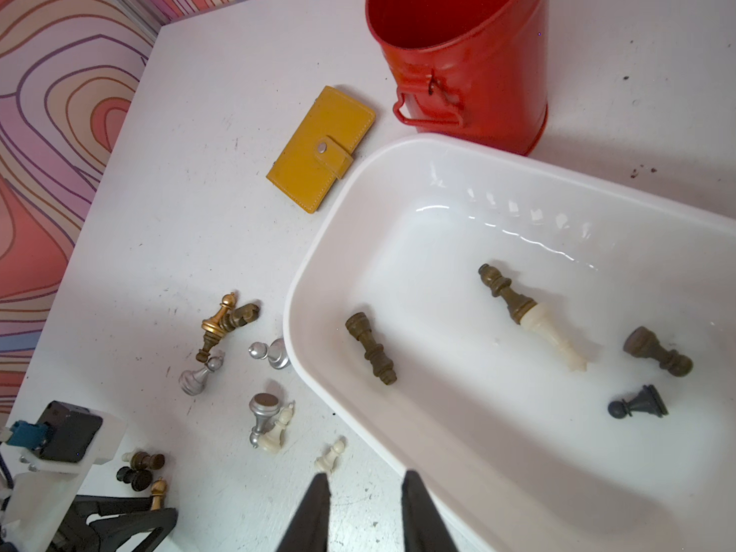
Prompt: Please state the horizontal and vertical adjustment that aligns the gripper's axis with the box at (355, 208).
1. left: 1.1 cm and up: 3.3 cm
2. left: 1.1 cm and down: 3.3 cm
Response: 1

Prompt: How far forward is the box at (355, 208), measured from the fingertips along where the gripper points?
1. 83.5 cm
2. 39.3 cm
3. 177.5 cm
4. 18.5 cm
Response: 4

